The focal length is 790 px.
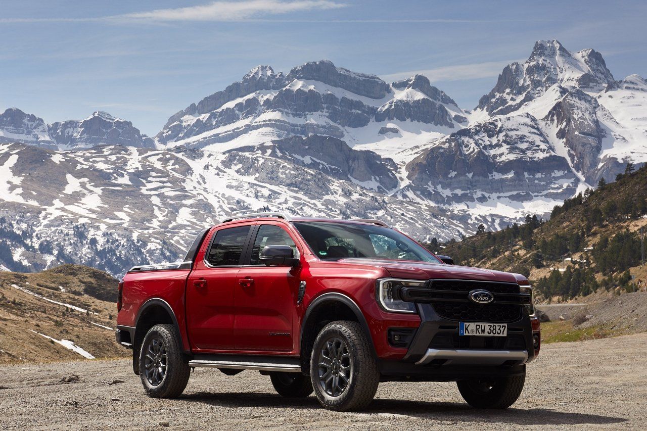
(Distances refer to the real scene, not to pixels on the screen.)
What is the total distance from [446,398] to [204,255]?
426 cm

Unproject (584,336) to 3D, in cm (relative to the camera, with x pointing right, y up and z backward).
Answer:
(1445, -673, -4381)

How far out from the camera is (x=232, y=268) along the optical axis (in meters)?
10.6

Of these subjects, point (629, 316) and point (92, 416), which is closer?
point (92, 416)

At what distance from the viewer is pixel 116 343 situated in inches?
2280

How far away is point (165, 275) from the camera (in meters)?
11.8

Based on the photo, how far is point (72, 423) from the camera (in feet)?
29.0

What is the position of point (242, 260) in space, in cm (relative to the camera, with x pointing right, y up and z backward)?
(-109, -61, -1062)

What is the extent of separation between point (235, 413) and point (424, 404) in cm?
276

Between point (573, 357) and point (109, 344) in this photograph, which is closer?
point (573, 357)

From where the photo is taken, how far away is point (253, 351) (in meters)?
10.1

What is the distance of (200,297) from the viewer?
10.9 metres

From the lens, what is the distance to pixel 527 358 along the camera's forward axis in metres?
9.33

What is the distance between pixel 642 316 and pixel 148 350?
36.8 metres

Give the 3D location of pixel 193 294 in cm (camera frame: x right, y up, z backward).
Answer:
(-182, -110, -1106)

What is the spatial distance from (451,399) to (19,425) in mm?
6151

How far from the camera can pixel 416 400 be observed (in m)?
11.5

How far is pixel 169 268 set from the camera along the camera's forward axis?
11828mm

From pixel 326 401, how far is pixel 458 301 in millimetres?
1903

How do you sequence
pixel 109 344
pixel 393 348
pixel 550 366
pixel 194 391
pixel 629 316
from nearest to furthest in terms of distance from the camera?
1. pixel 393 348
2. pixel 194 391
3. pixel 550 366
4. pixel 629 316
5. pixel 109 344

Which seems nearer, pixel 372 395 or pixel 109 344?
pixel 372 395

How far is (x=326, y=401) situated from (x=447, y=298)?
184 cm

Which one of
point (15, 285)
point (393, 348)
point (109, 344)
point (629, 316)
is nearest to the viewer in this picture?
point (393, 348)
